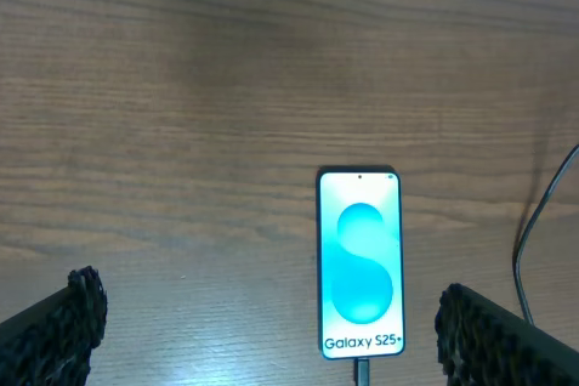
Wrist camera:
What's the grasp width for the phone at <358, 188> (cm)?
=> Around 7.5 cm, I'd say.
